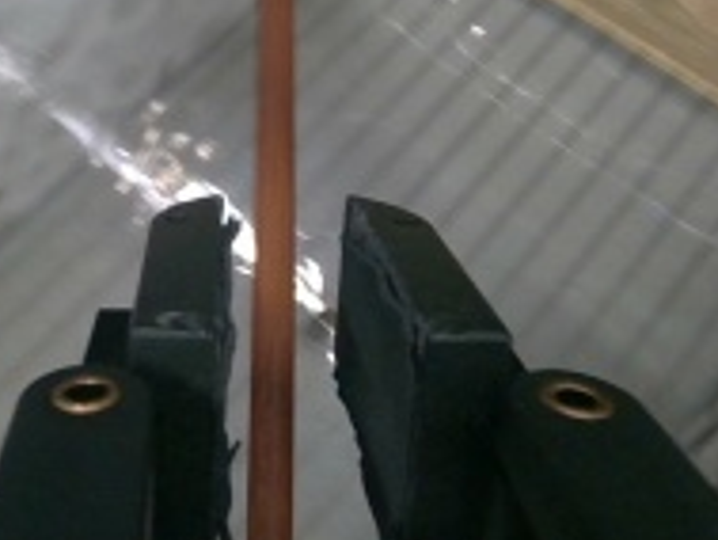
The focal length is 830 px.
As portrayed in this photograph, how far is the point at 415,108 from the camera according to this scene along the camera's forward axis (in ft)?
0.721

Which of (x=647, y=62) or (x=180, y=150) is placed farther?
(x=647, y=62)

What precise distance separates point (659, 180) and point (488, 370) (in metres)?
0.161

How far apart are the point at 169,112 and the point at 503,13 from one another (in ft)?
0.315

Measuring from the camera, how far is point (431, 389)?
7.6cm

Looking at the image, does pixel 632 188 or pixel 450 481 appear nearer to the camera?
pixel 450 481

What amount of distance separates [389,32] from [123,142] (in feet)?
0.258

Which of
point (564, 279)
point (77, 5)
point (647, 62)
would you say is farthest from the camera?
point (647, 62)

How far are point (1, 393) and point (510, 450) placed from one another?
0.475 feet

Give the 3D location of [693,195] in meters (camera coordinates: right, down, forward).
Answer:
(0.081, -0.019, 0.221)

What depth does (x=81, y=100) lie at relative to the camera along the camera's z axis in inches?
7.35

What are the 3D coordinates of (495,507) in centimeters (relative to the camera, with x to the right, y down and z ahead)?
(1.1, 2.0, 7.7)

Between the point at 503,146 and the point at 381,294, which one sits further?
the point at 503,146

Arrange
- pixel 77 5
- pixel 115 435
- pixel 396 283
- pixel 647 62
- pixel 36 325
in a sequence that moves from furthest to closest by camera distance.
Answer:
pixel 647 62 > pixel 36 325 > pixel 77 5 > pixel 396 283 > pixel 115 435

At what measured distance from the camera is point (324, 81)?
219 millimetres

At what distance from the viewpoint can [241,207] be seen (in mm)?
204

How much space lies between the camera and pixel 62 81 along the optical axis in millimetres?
175

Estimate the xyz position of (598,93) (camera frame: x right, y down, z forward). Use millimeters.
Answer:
(61, -47, 228)

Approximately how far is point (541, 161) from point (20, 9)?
5.22 inches

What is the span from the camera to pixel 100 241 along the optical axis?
0.196 meters

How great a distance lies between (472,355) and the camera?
2.98 inches

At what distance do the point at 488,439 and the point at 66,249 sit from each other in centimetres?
14.4

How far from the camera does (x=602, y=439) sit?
7.0 cm
